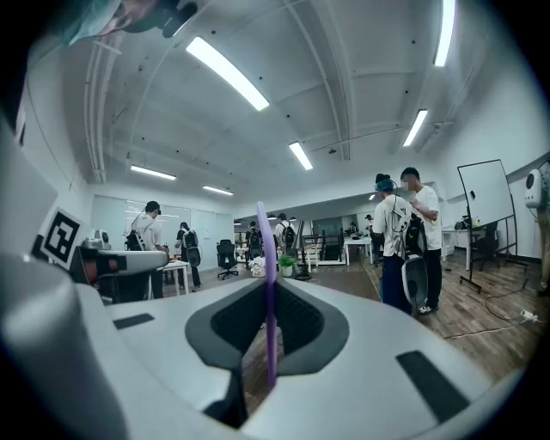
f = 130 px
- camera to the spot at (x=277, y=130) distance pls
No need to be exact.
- 2.8 metres
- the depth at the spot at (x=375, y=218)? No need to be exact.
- 1.1 metres
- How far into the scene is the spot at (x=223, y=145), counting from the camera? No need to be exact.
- 3.3 metres
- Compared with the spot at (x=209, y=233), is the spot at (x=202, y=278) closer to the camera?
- yes
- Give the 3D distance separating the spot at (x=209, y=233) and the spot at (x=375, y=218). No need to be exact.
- 5.3 metres
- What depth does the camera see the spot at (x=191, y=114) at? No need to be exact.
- 2.1 metres
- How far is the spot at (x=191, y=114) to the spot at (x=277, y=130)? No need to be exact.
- 2.0 metres
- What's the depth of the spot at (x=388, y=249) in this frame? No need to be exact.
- 1.0 metres
